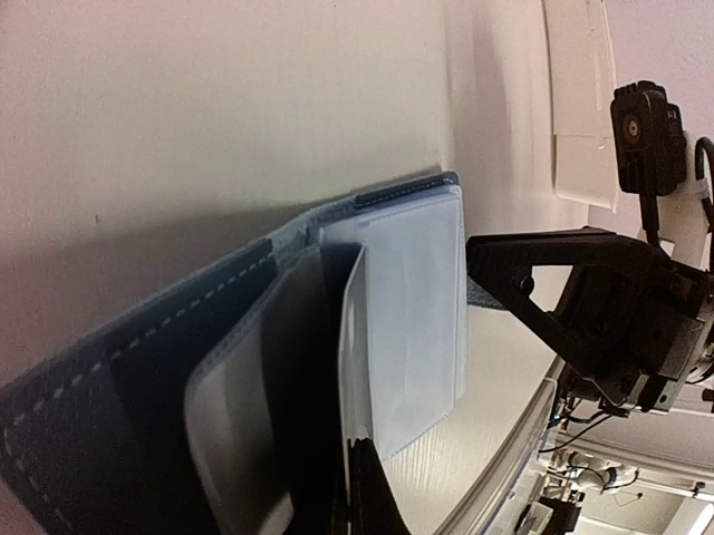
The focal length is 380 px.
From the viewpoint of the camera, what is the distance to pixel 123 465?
59mm

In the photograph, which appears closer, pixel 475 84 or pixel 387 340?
pixel 387 340

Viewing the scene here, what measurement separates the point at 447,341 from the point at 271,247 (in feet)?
0.268

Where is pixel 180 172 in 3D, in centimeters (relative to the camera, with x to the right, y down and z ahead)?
(-3.3, -1.8, 6.9)

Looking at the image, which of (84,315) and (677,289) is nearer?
(84,315)

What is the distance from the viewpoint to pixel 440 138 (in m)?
0.144

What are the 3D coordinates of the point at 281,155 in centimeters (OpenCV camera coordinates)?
(-1.5, -2.5, 8.8)

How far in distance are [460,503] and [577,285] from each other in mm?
208

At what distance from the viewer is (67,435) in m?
0.052

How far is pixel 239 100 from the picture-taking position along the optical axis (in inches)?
3.02

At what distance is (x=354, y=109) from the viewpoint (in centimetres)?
10.5

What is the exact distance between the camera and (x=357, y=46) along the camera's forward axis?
0.102 metres

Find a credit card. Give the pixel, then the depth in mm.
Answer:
[353, 323], 103 mm

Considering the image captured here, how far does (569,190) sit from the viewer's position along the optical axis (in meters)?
0.311

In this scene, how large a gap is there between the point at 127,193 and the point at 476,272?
0.137 m

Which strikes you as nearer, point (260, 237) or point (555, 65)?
point (260, 237)

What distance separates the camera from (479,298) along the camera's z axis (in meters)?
0.171

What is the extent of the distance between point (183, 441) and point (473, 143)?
0.167m
